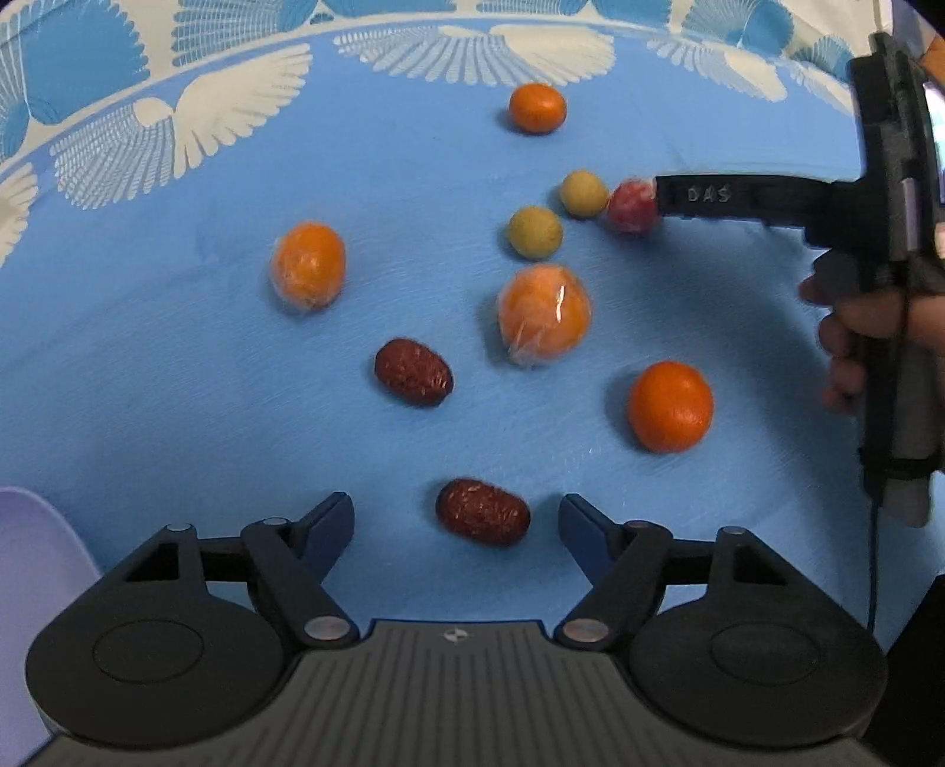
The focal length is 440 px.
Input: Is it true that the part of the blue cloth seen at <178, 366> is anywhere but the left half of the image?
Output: no
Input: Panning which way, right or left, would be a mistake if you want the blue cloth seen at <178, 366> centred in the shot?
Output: right
